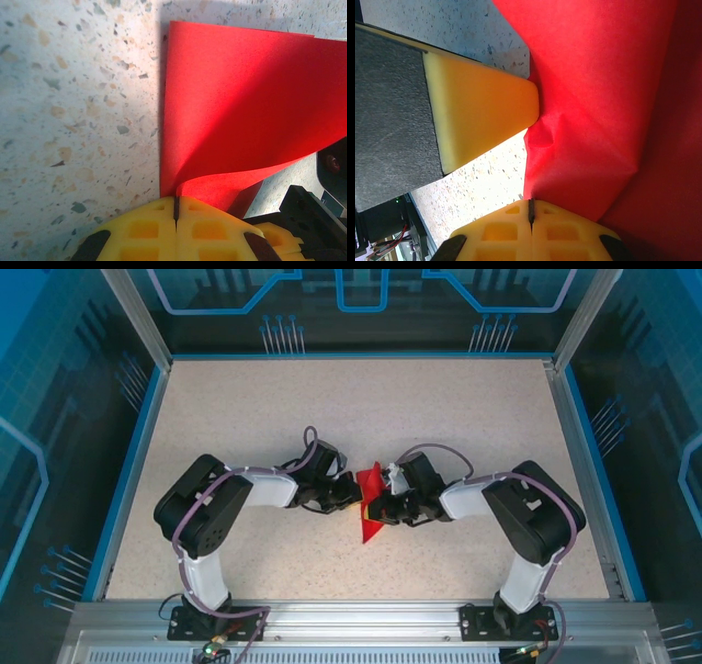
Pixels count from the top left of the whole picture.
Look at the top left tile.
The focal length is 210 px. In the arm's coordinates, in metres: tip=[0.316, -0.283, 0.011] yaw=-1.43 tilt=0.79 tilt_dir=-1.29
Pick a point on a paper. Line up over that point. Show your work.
Paper: pixel (238, 98)
Going straight down, the gripper lands at: (172, 205)
Gap right in the picture ≈ 0.027 m
Gap up in the picture ≈ 0.046 m
Picture right, in the arm's axes = (cos(yaw), sin(yaw)) = (cos(-1.43), sin(-1.43)) = (0.140, -0.990)
Picture up, in the arm's axes = (-sin(yaw), cos(yaw)) = (0.990, 0.140)
Move = gap right × picture right + gap up × picture up = 0.027 × (0.140, -0.990) + 0.046 × (0.990, 0.140) = (0.049, -0.020) m
New position = tip + move = (0.316, -0.283) + (0.049, -0.020) = (0.365, -0.303) m
Length of the move = √(0.049² + (-0.020)²) = 0.053 m
Already lined up (within 0.02 m)? 0.053 ≥ 0.02, so no
